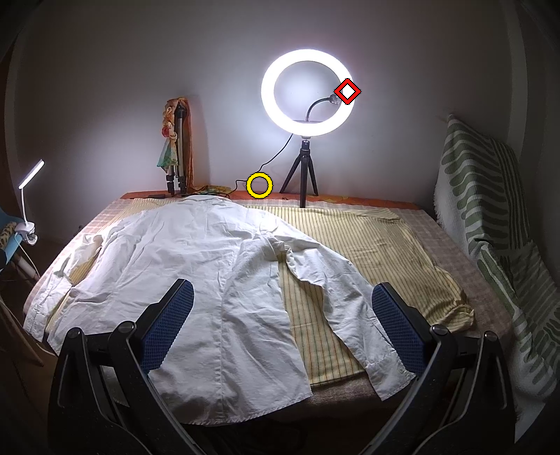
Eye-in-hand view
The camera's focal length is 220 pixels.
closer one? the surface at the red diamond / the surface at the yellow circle the surface at the red diamond
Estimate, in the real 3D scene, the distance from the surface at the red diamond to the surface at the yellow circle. around 42.0 cm
